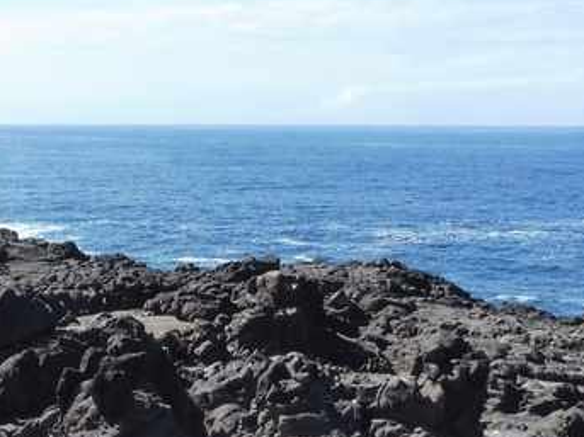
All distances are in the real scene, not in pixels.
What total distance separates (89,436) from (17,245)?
126ft

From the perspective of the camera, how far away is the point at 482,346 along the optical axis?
1497 inches

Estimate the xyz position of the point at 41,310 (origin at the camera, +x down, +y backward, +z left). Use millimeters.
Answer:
(2072, -30951, 5624)

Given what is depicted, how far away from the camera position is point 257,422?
2223cm

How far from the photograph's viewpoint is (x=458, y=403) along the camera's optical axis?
23908 mm

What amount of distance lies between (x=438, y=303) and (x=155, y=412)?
84.7ft

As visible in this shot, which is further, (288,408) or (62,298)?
(62,298)

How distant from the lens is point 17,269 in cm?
5483

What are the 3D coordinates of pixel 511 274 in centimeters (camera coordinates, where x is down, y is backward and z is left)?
(306, -7726, -1189)

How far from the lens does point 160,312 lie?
43664 millimetres

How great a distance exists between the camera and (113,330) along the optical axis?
101 ft

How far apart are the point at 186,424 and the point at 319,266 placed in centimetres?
3182

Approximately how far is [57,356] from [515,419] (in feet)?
30.0

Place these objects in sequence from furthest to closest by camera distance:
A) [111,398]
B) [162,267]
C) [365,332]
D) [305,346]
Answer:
[162,267]
[365,332]
[305,346]
[111,398]

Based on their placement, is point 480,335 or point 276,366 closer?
point 276,366

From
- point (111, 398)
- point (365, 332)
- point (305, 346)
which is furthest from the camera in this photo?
point (365, 332)

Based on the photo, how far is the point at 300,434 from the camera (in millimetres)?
21715

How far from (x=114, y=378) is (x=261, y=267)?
27.0 meters

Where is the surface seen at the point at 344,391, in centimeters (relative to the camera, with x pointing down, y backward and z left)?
(332, -2683, -100)

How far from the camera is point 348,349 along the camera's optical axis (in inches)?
1401

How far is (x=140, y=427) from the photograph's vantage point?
21.7m

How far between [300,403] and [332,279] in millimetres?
27400

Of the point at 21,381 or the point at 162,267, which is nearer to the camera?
the point at 21,381
